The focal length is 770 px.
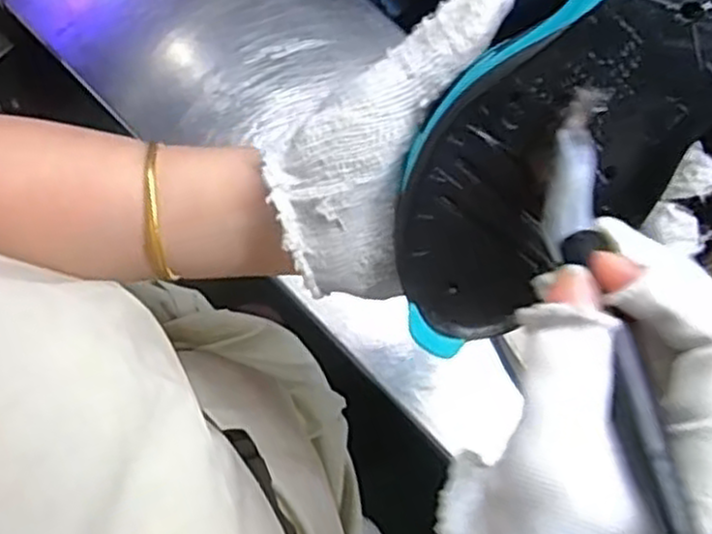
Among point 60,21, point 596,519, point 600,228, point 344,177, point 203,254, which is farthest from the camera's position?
point 60,21

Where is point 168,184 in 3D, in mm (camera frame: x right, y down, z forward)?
(-80, -36, 322)

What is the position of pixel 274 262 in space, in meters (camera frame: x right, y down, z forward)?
(-0.035, -0.002, 0.330)

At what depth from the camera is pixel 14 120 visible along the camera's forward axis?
0.333 meters

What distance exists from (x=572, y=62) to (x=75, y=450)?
20.4 cm

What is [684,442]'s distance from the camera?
220 mm

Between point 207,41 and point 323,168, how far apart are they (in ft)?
1.481

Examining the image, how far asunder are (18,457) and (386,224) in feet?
0.525

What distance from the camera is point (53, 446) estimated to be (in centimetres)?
20.9

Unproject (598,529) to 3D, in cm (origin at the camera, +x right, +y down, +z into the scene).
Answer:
(6.5, 7.0, 21.5)

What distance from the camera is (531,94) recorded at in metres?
0.276

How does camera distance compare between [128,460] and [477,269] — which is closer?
[128,460]

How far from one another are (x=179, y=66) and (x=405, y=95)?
46.8 cm

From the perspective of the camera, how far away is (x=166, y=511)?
233mm

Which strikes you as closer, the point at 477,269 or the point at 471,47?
the point at 471,47

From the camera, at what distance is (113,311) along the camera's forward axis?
270 mm

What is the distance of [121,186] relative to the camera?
317 millimetres

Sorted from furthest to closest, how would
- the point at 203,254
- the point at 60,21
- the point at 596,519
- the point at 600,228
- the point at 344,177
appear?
the point at 60,21, the point at 203,254, the point at 344,177, the point at 600,228, the point at 596,519

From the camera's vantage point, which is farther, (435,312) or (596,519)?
(435,312)

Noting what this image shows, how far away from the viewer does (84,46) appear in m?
0.688

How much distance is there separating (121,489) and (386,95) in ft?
0.525

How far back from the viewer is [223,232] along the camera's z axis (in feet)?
1.049
